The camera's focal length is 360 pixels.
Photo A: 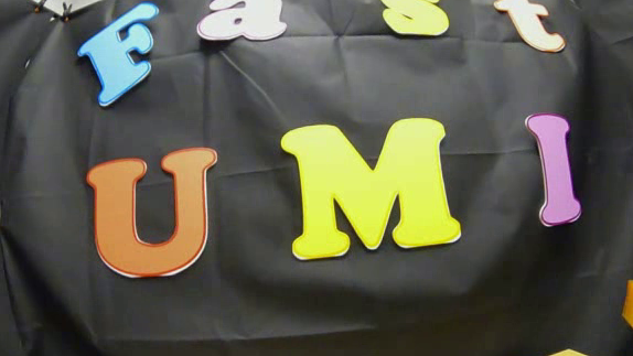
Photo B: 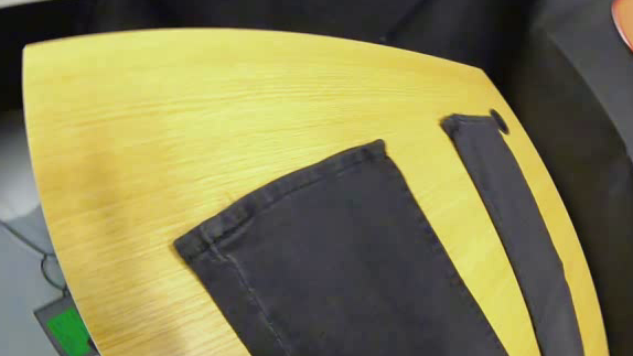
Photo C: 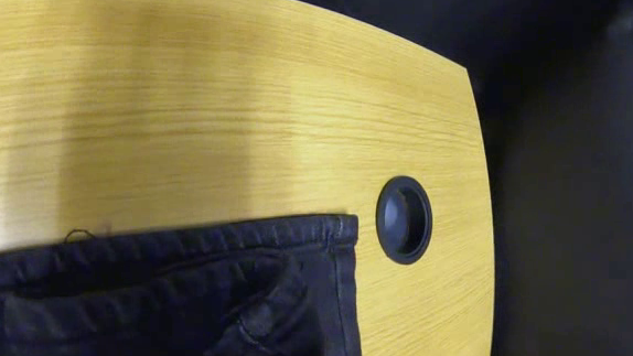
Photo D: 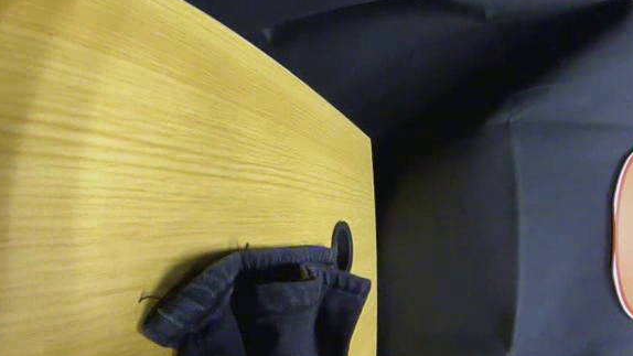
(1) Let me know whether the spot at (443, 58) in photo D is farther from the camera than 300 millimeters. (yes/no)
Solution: yes
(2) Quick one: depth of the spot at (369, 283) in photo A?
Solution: about 576 millimeters
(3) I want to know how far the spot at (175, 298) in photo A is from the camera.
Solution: about 568 millimeters
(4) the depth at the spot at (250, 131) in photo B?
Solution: about 218 millimeters
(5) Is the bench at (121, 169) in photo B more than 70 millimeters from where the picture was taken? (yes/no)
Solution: yes
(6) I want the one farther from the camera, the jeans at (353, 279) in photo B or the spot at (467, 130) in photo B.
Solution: the spot at (467, 130) in photo B
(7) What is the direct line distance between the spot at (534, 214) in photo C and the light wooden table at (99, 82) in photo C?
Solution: about 318 millimeters
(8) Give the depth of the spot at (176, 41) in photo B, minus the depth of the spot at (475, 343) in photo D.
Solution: -158 millimeters
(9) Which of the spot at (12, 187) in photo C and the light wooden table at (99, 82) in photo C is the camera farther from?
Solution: the light wooden table at (99, 82) in photo C
